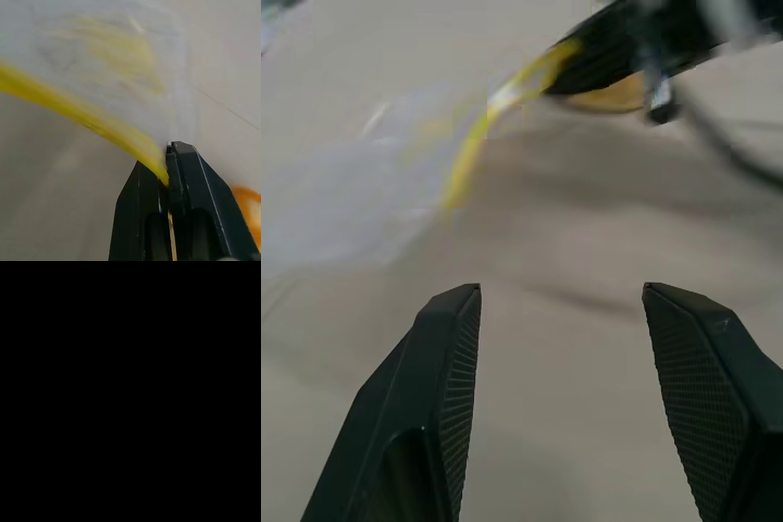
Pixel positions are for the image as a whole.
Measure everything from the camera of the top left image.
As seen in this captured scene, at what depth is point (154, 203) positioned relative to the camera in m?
0.062

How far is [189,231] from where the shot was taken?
6.0 centimetres

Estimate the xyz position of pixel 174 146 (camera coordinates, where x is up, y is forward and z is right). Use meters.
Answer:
(-0.006, 0.080, 0.015)

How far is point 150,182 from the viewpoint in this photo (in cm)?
6.8

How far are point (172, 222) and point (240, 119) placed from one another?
18.4 cm

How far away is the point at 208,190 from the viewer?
6.2cm

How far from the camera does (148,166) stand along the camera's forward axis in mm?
71

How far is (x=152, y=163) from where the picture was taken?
7.1cm

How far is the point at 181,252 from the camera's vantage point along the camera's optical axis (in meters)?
0.062

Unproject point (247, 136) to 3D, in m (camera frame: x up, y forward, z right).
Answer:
(-0.006, 0.211, 0.110)

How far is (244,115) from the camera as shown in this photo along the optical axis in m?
0.223

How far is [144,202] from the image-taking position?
63 millimetres

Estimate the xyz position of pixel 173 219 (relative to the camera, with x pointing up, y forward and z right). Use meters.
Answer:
(-0.025, 0.064, 0.012)
